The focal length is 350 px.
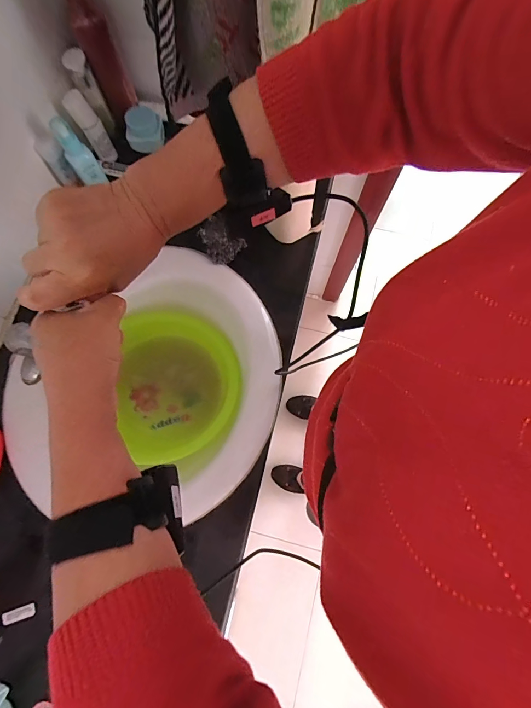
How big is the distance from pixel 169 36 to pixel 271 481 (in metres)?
1.249

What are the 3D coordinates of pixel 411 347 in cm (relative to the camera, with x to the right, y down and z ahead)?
(9.7, -0.4, 23.3)

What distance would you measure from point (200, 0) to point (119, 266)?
38.4 cm

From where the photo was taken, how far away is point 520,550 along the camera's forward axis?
0.134 meters

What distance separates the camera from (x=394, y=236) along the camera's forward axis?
1.564 meters

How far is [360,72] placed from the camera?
23.9 cm

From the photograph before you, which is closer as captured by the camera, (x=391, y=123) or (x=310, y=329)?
(x=391, y=123)

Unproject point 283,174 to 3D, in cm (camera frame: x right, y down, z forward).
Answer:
(1.5, -14.8, 28.9)

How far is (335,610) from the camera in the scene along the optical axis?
219mm

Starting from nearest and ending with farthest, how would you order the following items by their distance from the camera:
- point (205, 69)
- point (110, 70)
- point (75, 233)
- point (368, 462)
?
point (368, 462), point (75, 233), point (205, 69), point (110, 70)

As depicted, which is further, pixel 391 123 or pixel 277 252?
pixel 277 252

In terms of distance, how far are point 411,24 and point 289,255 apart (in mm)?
599

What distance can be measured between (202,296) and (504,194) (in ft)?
1.645

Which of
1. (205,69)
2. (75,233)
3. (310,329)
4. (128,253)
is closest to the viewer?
(75,233)

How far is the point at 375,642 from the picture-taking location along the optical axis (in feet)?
0.587

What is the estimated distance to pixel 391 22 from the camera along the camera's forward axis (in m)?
0.226

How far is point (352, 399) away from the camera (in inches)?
11.19

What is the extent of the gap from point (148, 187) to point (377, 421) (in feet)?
0.842

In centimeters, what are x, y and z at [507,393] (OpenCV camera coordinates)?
(11.1, 1.8, 16.1)

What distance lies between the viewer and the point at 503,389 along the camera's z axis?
163 millimetres

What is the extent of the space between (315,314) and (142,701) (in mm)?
1342

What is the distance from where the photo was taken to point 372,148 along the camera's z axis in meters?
0.269
